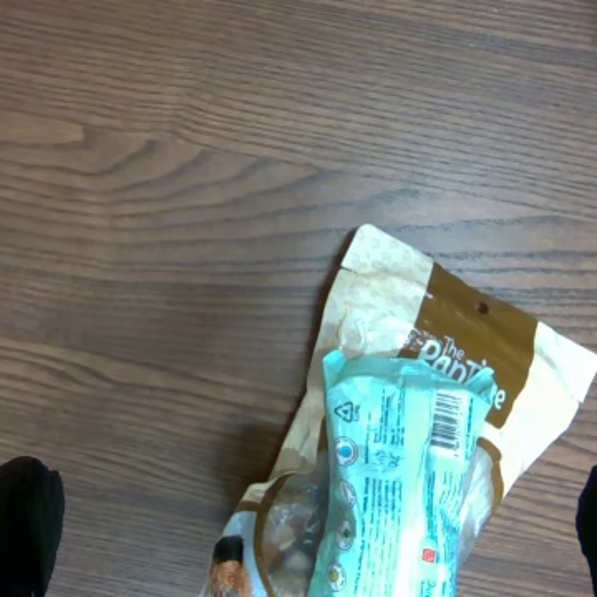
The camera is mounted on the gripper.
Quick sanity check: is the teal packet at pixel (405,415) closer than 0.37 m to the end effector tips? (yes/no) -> Yes
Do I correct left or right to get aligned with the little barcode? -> Easy: right.
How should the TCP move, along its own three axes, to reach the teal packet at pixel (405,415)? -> Measured from the fingertips in the tool frame, the teal packet at pixel (405,415) lies 0.043 m to the right, 0.082 m down and 0.125 m forward.
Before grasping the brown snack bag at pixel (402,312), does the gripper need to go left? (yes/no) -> No
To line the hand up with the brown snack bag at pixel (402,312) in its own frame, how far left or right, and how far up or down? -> Move 0.044 m to the right and 0.049 m down.
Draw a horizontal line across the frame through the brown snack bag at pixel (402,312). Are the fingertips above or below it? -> The fingertips appear below the brown snack bag at pixel (402,312) in the frame.
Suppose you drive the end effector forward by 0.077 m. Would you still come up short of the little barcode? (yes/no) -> Yes
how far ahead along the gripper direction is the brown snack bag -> 0.162 m more.
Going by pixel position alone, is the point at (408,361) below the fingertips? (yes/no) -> No.
